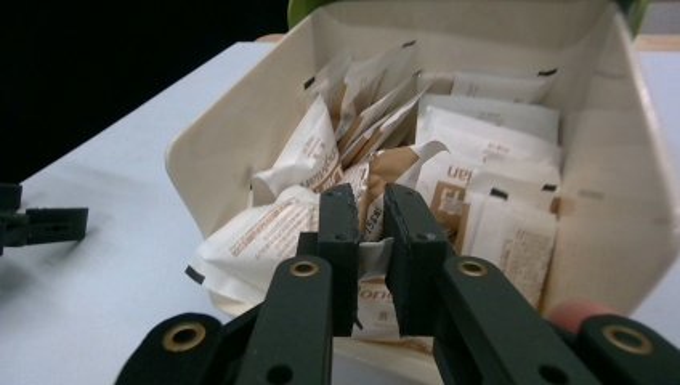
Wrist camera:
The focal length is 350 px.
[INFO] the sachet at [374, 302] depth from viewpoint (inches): 4.0
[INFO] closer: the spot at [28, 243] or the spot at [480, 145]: spot at [480, 145]
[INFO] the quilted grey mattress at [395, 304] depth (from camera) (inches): No quilted grey mattress in this image
